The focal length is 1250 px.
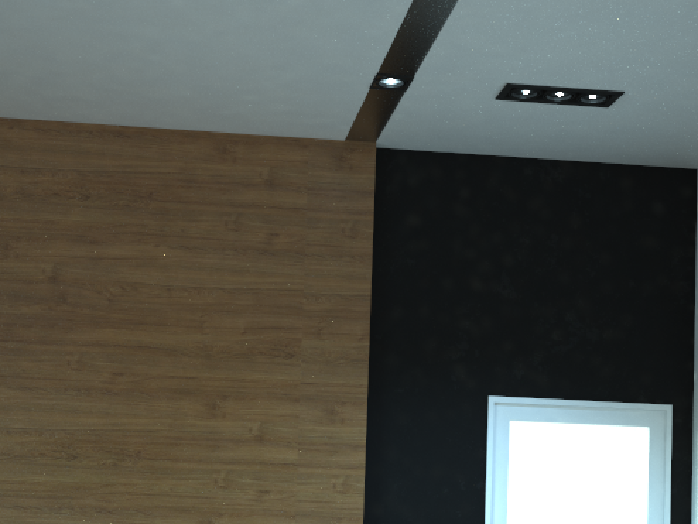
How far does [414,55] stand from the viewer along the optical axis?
21.5 ft

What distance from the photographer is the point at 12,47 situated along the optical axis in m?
6.55

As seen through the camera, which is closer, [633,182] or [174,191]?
[174,191]

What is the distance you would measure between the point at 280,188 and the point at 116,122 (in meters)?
1.08

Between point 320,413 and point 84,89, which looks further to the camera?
point 320,413

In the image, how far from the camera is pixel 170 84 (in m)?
7.04

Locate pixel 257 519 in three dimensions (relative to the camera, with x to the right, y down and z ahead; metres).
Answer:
(-0.55, 1.56, 7.46)

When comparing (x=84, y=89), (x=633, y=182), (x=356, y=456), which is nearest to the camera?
(x=84, y=89)

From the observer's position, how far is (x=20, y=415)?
24.2 feet

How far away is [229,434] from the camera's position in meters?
7.54

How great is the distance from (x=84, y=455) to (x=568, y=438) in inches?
120

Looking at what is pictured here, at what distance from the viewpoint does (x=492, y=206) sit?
8153 millimetres

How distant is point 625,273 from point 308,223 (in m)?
2.08

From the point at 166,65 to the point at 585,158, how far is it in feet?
9.57

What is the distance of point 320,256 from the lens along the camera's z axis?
783 centimetres

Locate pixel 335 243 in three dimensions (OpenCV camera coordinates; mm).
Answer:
(-86, -109, 7858)

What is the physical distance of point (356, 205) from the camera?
7.93 m

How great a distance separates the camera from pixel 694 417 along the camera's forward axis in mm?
8065

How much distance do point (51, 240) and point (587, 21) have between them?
3.44 m

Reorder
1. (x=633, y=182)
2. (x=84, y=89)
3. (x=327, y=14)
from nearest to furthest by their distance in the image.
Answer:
1. (x=327, y=14)
2. (x=84, y=89)
3. (x=633, y=182)

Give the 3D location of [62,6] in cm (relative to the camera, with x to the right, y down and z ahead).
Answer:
(-134, -119, 601)

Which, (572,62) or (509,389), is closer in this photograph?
(572,62)

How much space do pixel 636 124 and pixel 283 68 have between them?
218 centimetres
